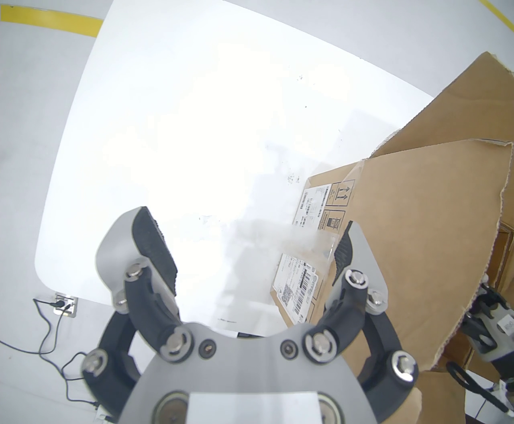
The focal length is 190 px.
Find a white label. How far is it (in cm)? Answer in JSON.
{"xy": [295, 282], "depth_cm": 27.9}
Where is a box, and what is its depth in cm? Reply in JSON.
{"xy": [431, 200], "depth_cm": 12.7}
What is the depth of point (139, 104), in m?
0.317
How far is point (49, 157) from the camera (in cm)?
81.5
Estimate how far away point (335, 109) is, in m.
0.364
